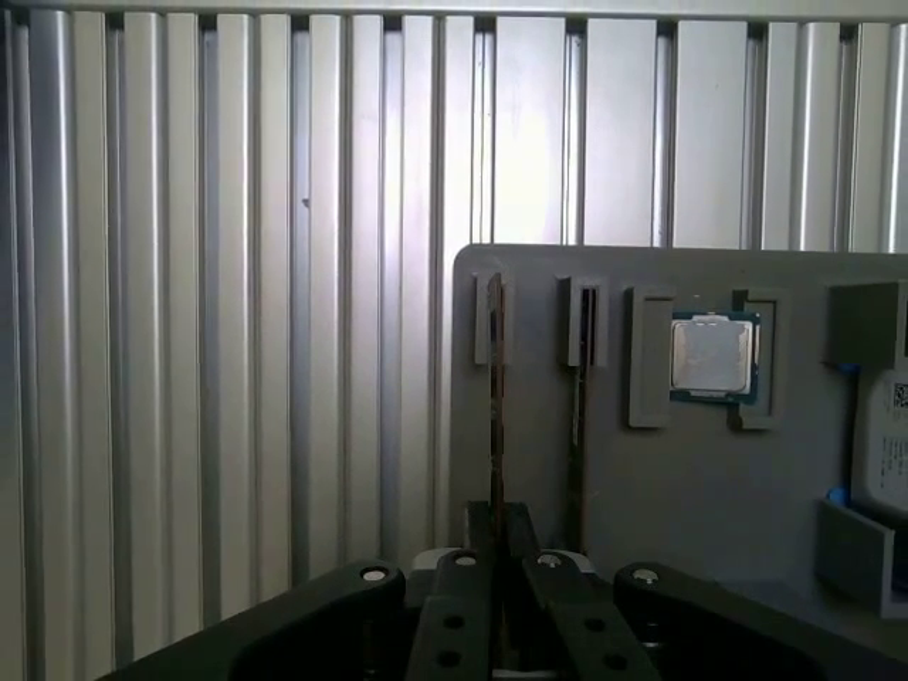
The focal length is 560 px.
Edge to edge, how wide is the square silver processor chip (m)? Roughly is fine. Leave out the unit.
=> 0.03
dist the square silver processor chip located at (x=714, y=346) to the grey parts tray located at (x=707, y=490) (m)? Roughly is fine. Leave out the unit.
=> 0.06
